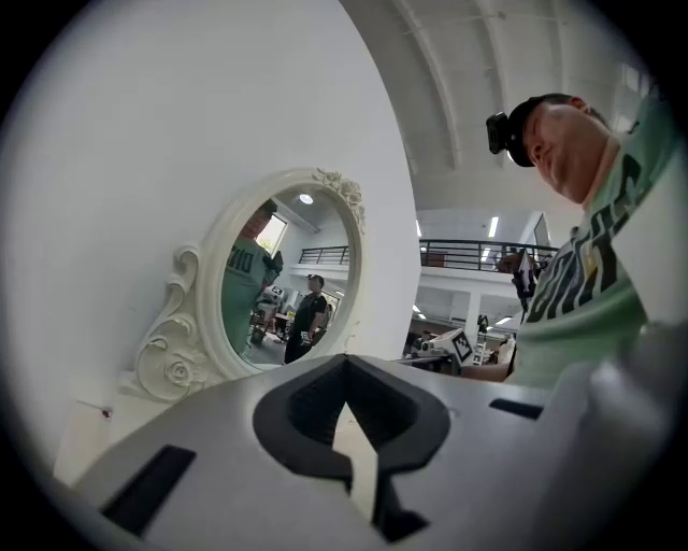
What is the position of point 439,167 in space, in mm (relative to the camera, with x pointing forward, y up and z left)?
(3820, 3117, -2809)

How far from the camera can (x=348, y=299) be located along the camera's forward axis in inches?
25.06

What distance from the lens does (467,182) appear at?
367.9cm

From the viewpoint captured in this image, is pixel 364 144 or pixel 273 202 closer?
pixel 273 202

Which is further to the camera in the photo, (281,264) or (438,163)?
(438,163)

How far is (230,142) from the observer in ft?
0.837

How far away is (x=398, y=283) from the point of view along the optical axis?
1.126 metres

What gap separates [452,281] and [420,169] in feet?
11.372

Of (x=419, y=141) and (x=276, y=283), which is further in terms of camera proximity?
(x=419, y=141)

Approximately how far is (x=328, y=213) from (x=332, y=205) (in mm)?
36

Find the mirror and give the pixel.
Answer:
(285,285)

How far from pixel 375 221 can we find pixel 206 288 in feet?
2.311

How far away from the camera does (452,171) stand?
3712 millimetres

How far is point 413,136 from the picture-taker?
3434 mm

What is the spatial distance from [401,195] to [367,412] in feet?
4.271

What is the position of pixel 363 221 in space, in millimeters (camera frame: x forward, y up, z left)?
(628, 212, -85)

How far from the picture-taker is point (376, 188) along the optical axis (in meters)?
0.750

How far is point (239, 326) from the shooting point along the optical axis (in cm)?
33.8
